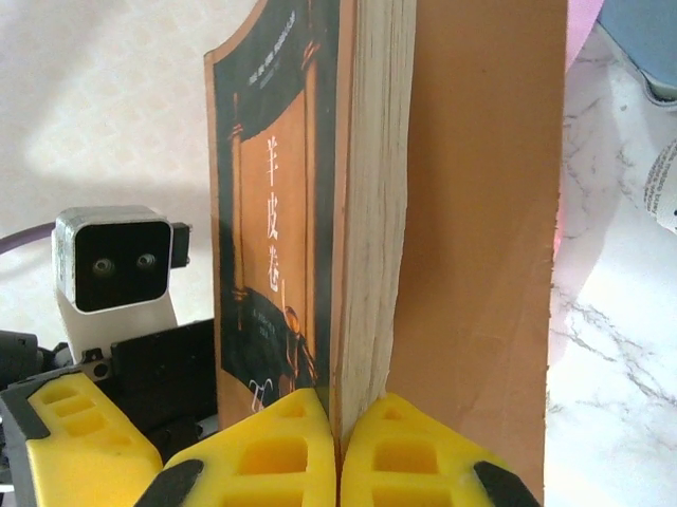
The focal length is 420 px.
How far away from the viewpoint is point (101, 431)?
0.127 meters

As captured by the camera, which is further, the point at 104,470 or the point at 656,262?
the point at 656,262

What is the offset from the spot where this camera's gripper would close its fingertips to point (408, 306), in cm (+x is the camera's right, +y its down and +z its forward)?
(2.2, -2.0, 3.9)

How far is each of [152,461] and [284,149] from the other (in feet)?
0.319

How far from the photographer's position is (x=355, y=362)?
0.265ft

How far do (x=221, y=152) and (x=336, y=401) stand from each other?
0.413 ft

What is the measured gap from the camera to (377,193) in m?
0.079

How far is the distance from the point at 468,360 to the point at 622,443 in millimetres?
204

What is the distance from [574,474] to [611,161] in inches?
8.58

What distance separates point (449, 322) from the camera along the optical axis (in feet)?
0.439

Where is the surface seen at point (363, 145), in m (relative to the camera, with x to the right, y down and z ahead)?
(0.005, -0.020, 0.075)

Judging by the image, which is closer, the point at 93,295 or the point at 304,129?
the point at 304,129

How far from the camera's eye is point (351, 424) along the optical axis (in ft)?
0.249

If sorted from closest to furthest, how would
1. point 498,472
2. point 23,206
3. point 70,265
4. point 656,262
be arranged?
point 498,472 → point 70,265 → point 656,262 → point 23,206

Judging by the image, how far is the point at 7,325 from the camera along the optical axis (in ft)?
2.149

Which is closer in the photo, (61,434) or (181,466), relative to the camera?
(181,466)

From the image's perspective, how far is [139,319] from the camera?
19.7 cm

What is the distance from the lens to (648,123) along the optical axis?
26.8 centimetres

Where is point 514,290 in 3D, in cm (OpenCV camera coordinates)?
(5.7, 1.1, 13.4)

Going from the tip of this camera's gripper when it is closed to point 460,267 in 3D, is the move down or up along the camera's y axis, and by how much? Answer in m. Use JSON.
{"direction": "up", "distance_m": 0.033}

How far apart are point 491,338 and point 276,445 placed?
89mm

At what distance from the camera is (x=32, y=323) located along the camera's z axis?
0.671 meters

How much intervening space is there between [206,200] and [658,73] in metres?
0.701

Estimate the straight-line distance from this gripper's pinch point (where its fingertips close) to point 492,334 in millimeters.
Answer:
66

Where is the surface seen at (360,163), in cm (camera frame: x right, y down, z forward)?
(0.4, -1.7, 7.5)

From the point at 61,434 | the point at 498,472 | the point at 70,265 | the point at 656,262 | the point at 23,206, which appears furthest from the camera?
the point at 23,206

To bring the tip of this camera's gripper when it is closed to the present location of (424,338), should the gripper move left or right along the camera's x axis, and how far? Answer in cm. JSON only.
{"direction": "right", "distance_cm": 2.7}
